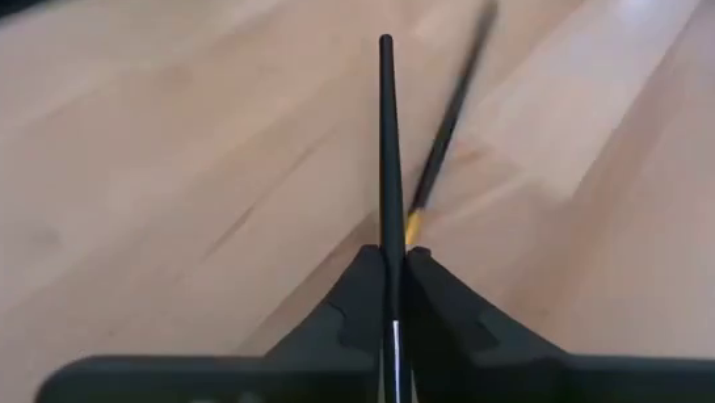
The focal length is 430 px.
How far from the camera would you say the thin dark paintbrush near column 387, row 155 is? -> 12.6 cm
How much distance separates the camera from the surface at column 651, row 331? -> 11.8 cm
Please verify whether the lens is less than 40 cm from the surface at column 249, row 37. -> Yep
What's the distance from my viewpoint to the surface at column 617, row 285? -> 12.5 cm
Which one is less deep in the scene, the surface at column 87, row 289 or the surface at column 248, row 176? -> The surface at column 87, row 289
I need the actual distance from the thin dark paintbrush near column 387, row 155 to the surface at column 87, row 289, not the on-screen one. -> 8.8 cm
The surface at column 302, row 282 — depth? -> 11.4 cm
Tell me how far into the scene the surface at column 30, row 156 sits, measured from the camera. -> 12.6 cm
